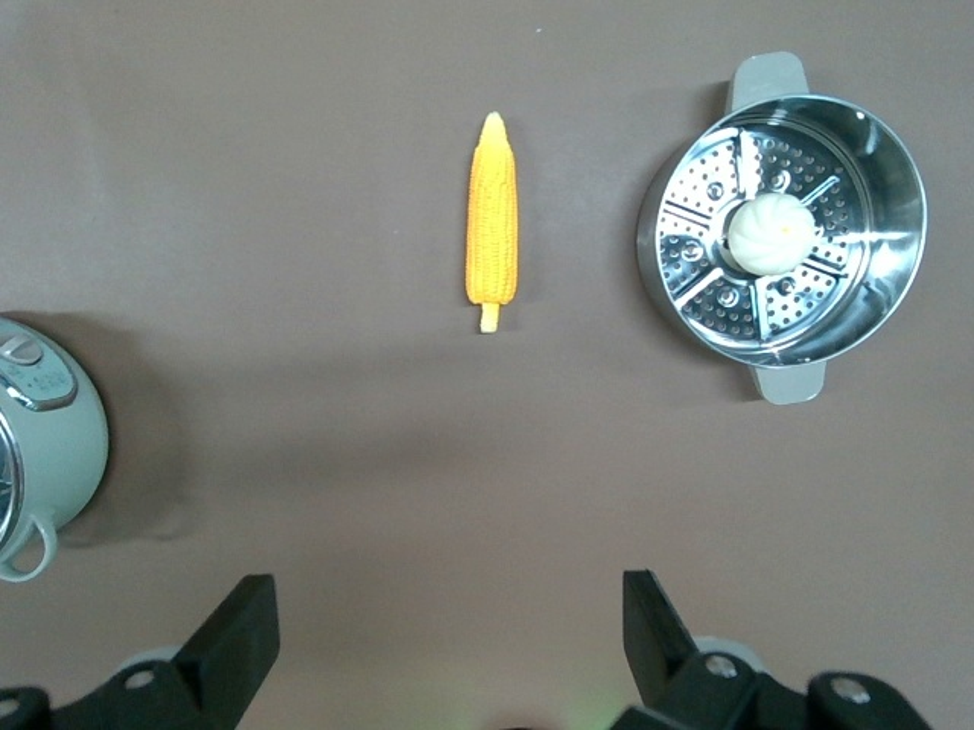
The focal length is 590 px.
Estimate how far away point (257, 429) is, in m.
0.64
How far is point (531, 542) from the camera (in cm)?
65.3
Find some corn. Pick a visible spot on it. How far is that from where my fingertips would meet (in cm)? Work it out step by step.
Where the fingertips would meet: at (451, 581), depth ~ 16.4 cm
Corn: at (492, 204), depth ~ 55.0 cm
Ahead = object depth - fingertip depth = 55.0 - 16.4 = 38.6 cm
Right of the fingertips ~ 1.2 cm
Down from the fingertips ~ -21.2 cm
Distance = sqrt(ahead**2 + right**2 + down**2) = sqrt(38.6**2 + 1.2**2 + (-21.2)**2) = 44.1 cm
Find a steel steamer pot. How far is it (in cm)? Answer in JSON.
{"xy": [786, 140], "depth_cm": 57.2}
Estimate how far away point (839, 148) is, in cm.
56.4
